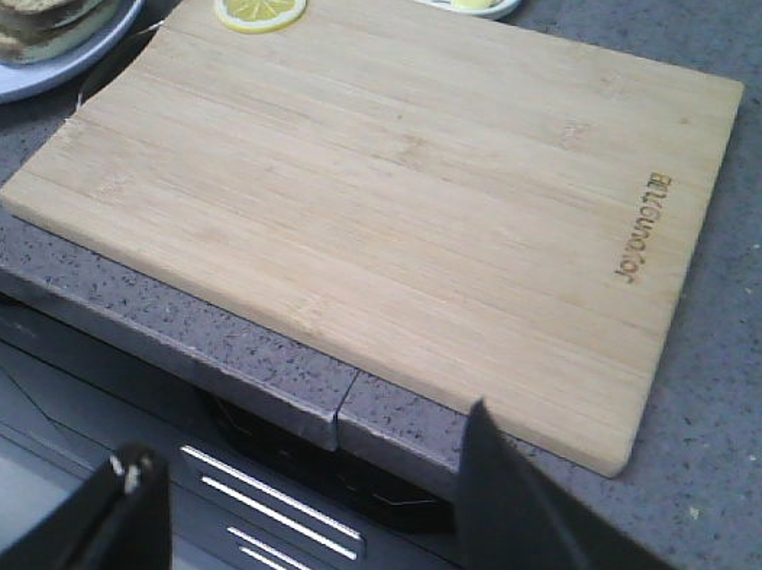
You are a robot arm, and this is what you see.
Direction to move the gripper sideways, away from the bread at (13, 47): right.
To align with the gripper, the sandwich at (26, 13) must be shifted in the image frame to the right.
